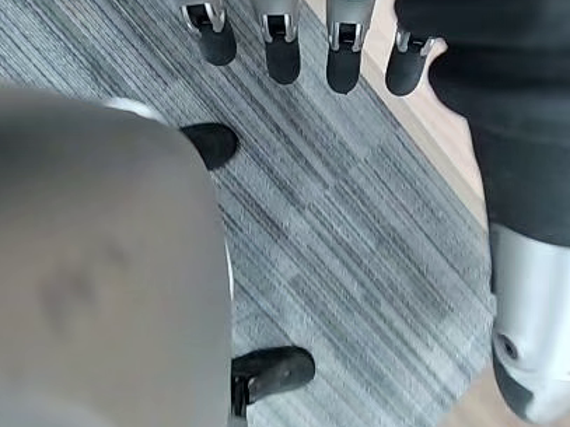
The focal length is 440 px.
[request] Which is nearer to the camera, would you say: point <390, 279> or point <60, 284>?
[reply] Point <60, 284>
[request] From the camera, how far is point <422, 339>?
[reply] 69.0 cm
[request] How far off is point <320, 304> from whoever took this picture?
[reply] 66.5 cm
[request] Find the depth of point <79, 53>.
[reply] 59.7 cm
[request] From the camera, how far is point <299, 199>?
[reply] 65.1 cm
[request] Can you tell how far point <315, 216> is from the camera?
[reply] 65.6 cm
